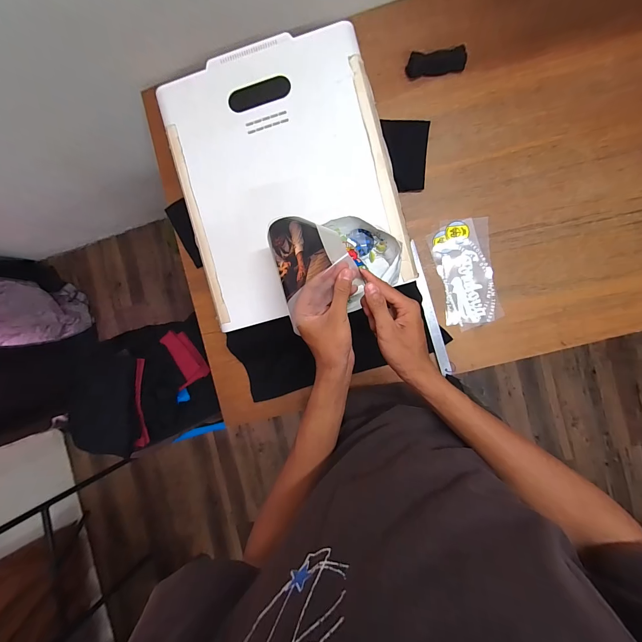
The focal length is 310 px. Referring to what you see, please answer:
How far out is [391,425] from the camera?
1.263 ft

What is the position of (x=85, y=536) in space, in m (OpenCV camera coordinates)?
(-1.187, 1.086, 1.543)

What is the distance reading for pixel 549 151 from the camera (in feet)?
2.31

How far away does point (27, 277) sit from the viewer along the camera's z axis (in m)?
1.71

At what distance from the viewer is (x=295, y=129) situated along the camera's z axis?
590 mm

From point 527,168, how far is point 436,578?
0.83 meters

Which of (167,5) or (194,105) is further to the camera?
(167,5)

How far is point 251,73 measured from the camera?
0.59 m

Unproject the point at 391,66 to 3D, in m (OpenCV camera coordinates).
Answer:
(0.168, -0.609, 0.734)

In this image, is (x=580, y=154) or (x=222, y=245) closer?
(x=222, y=245)

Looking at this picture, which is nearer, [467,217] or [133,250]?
[467,217]

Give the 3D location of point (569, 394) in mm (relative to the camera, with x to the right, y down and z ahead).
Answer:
(1174, 346, 1450)

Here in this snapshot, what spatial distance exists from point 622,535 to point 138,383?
98.1 cm

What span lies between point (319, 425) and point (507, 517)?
8.19 inches

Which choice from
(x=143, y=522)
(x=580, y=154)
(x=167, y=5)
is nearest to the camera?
(x=580, y=154)

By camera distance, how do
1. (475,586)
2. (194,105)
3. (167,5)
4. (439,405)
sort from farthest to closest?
(167,5)
(194,105)
(439,405)
(475,586)

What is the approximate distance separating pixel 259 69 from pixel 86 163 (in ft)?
4.24

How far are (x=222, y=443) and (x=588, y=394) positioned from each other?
1.81 metres

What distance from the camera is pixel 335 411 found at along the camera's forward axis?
15.54 inches

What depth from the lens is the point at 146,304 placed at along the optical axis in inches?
65.87

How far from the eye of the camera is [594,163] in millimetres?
692

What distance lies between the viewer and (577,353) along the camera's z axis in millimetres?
1428

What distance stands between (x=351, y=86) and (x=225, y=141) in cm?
25.8
